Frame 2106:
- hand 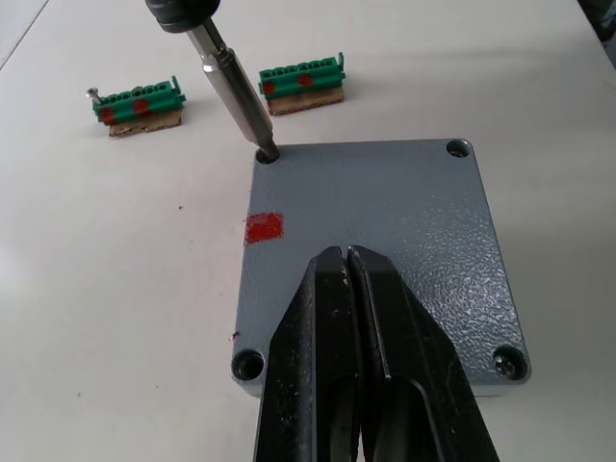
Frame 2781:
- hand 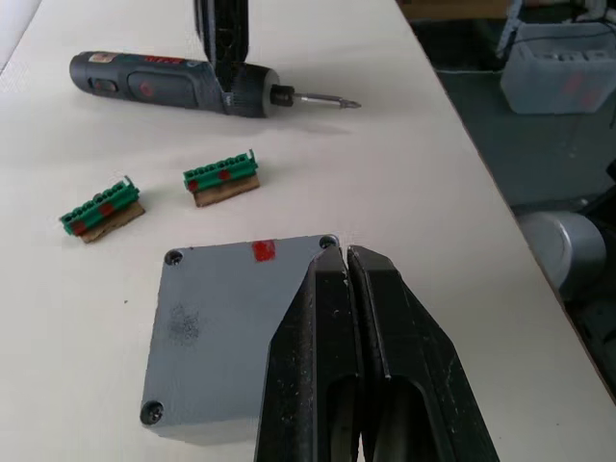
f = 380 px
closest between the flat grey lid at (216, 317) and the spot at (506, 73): the flat grey lid at (216, 317)
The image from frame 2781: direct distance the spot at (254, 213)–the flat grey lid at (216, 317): 108 millimetres
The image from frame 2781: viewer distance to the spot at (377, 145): 281 millimetres
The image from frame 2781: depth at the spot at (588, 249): 322 millimetres
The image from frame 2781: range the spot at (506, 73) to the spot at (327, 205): 1342 millimetres
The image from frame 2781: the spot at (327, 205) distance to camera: 251 millimetres
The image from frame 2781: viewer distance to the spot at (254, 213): 250 millimetres
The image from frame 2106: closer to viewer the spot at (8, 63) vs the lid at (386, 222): the lid at (386, 222)
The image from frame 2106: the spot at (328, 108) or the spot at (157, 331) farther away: the spot at (328, 108)
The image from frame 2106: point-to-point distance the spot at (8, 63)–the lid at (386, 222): 299 millimetres
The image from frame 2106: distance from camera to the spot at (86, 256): 178 millimetres
